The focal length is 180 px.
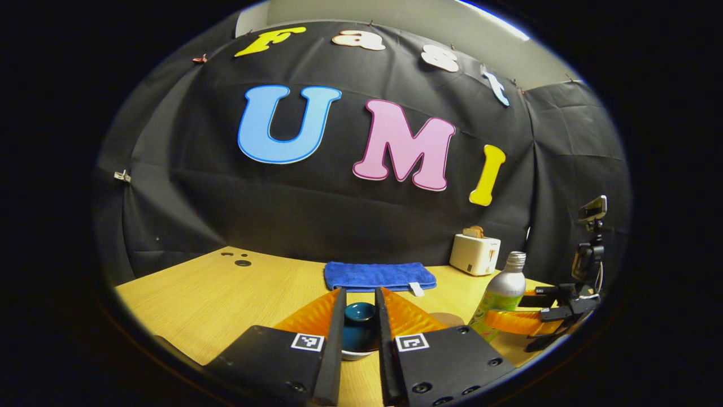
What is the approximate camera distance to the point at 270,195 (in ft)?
1.674

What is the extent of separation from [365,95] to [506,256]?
3.278ft

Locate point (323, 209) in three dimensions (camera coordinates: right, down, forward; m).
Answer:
(-0.113, 0.001, 0.547)

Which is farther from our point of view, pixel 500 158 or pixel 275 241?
pixel 500 158

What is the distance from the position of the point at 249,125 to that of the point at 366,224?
53.9 cm

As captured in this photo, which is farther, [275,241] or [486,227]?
[486,227]

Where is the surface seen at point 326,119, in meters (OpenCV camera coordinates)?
(-0.109, -0.321, 0.500)

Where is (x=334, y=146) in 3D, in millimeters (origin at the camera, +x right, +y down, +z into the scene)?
(-82, -218, 520)

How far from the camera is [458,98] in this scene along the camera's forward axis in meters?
0.578

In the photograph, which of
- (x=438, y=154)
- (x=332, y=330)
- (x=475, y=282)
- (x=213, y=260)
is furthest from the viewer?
(x=438, y=154)

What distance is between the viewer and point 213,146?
0.417 meters

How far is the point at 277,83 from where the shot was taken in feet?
1.438

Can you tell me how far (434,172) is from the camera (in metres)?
0.577

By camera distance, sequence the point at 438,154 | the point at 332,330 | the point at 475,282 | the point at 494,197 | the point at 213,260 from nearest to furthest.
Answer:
the point at 332,330
the point at 213,260
the point at 475,282
the point at 438,154
the point at 494,197

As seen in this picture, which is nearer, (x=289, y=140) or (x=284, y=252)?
(x=289, y=140)

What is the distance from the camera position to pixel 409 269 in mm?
520

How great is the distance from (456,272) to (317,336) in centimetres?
68.2

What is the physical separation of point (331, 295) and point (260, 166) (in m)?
0.509

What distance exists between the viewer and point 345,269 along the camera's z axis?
19.68 inches

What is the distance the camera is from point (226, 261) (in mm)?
420

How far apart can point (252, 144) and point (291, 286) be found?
47.8 centimetres

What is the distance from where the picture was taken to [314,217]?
1.796 feet

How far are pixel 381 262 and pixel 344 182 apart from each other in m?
0.340
